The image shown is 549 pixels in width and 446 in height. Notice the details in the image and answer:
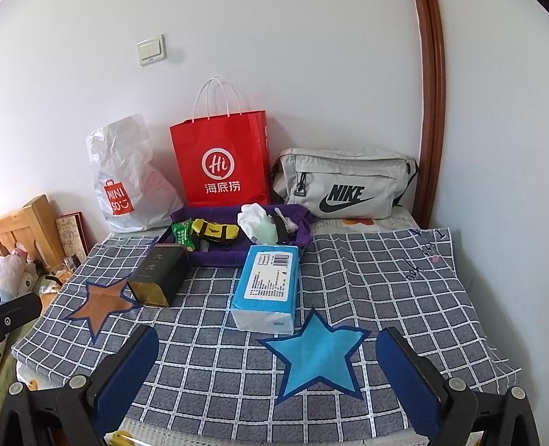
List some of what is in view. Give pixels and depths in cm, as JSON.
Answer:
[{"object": "blue star", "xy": [316, 358], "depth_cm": 31.7}, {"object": "white Miniso bag", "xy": [124, 179], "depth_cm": 56.4}, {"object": "orange star", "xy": [102, 304], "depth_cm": 42.5}, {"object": "green packet", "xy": [184, 235], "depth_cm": 57.8}, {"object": "red paper bag", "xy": [226, 162], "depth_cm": 62.9}, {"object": "grey Nike pouch", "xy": [345, 185], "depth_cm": 61.9}]

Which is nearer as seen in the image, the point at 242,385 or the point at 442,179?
the point at 242,385

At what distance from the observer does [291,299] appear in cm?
35.8

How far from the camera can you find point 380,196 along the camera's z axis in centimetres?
62.1

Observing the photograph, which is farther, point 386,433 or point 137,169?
point 137,169

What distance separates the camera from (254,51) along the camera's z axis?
0.595 m

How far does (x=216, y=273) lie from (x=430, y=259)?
18.27 inches

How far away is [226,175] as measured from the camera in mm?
646

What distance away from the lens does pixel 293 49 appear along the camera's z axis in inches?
23.23

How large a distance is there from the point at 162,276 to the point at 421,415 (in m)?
0.433

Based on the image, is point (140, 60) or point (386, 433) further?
point (140, 60)

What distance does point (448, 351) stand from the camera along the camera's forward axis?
28.8cm

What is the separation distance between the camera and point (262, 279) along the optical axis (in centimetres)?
39.3

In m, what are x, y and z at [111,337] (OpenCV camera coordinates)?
(-0.289, 0.193, 0.351)

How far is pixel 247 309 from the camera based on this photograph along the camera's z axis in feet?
1.131

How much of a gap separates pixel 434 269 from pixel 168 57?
876 mm

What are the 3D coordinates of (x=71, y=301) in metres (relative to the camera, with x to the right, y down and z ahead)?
(-0.459, 0.162, 0.423)

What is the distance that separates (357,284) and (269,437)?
298 mm
